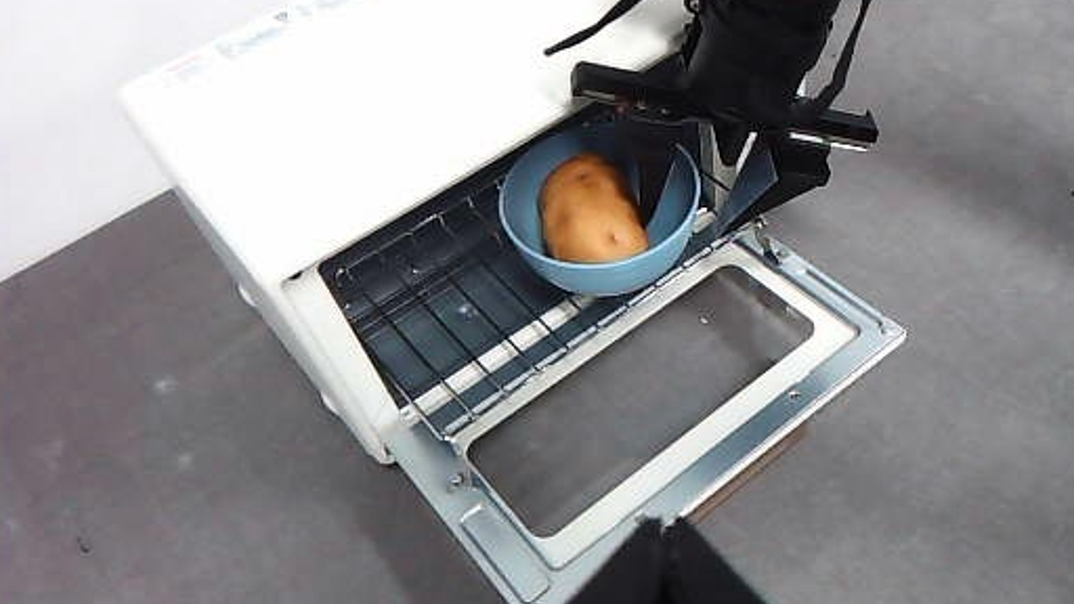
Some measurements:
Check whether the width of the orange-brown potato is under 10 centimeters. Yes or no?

yes

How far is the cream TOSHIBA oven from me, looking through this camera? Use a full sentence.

The camera sees the cream TOSHIBA oven at a depth of 49.9 centimeters.

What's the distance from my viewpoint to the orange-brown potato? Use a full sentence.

The photo places the orange-brown potato at a depth of 55.4 centimeters.

